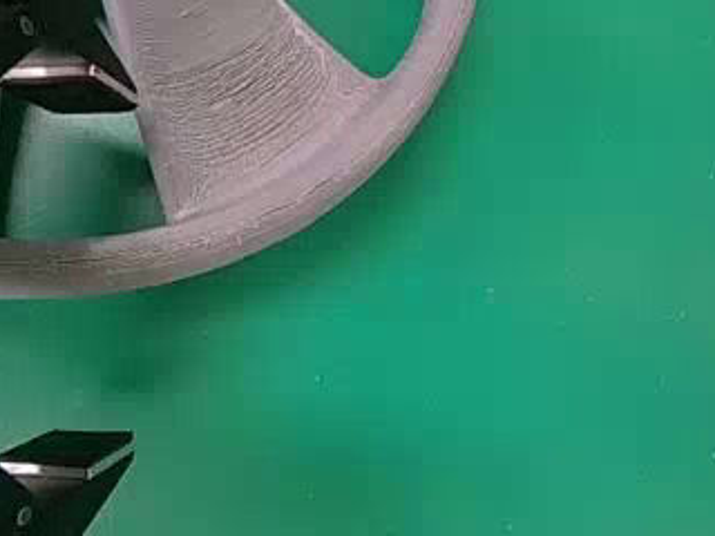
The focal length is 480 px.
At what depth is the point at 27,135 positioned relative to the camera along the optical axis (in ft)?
0.54

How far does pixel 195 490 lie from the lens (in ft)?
0.58

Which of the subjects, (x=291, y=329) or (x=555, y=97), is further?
(x=555, y=97)

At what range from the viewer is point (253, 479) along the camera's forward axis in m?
0.18

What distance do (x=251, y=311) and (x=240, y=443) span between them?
5.1 cm

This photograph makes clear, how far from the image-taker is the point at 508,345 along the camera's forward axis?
0.23 meters

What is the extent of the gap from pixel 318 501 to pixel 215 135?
0.485ft

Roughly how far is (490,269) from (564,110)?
0.301 ft

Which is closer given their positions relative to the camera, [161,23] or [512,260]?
[161,23]

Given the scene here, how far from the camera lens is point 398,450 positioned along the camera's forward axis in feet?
0.68

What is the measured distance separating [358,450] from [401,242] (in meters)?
0.09

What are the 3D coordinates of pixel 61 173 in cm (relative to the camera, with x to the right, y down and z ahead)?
(-10.3, -3.3, 16.7)

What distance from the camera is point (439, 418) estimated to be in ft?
0.70

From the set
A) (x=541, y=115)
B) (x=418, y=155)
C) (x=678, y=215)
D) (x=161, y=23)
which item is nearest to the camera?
(x=161, y=23)

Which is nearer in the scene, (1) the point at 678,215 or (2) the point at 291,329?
(2) the point at 291,329

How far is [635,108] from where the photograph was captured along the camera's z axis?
0.26m

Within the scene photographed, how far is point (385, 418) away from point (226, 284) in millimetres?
87

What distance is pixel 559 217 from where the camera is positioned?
0.783 feet

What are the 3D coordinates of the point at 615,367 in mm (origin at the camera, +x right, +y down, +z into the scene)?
(136, 52, 251)

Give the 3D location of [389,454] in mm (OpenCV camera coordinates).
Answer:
(14, 80, 205)

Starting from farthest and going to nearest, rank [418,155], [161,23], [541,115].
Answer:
[541,115] > [418,155] > [161,23]

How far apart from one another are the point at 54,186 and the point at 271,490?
137mm

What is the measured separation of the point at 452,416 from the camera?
216 mm
